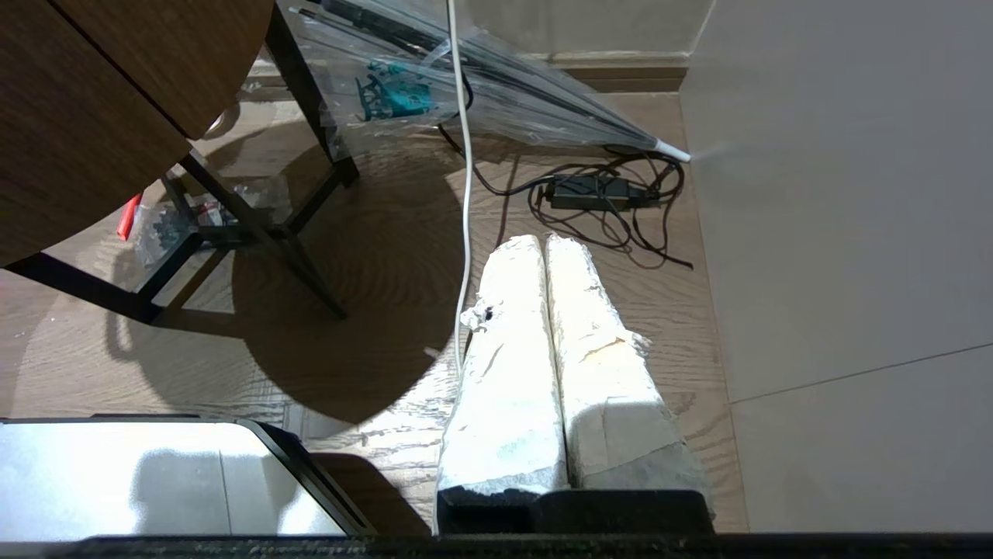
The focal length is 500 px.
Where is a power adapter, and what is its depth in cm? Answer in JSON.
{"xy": [570, 192], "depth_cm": 74.2}
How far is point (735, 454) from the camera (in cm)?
60.2
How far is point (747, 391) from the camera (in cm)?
57.8
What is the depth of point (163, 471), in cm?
39.4
